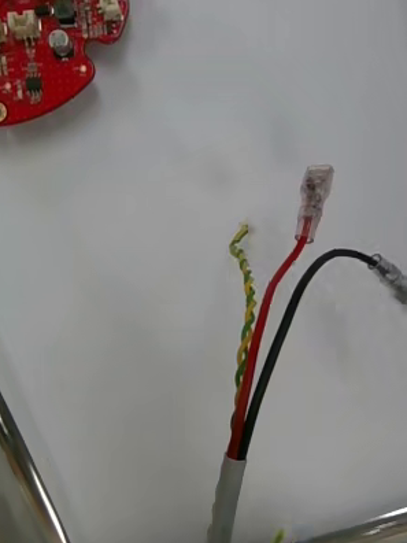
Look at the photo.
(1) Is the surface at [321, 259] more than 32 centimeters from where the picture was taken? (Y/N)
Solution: N
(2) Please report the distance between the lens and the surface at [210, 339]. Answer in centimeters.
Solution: Depth: 21.0 centimeters.
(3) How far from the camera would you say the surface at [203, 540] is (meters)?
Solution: I'd estimate 0.230 meters.
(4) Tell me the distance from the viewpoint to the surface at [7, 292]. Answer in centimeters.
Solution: Around 20.6 centimeters.
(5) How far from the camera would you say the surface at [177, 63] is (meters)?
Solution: It's roughly 0.189 meters from the lens.
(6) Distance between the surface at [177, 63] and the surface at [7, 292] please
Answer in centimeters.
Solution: ~10.4 centimeters
